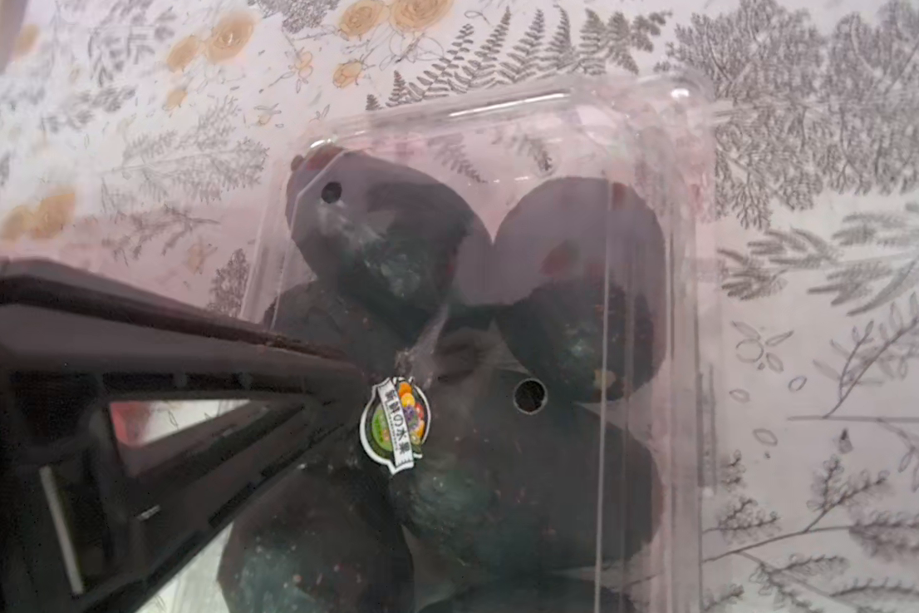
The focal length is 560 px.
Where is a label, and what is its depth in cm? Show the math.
Location: (395, 420)
Edges: (382, 464), (408, 380)
Span in the image = √((408 − 382)² + (464 − 380)²) = 88 px
Physical span ≈ 2.3 cm
Depth = focal length × physical span / span in the image = 560 × 2.3 / 88 = 14.6 cm
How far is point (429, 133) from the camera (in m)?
0.296
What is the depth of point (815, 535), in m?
0.180
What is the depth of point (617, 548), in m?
0.164
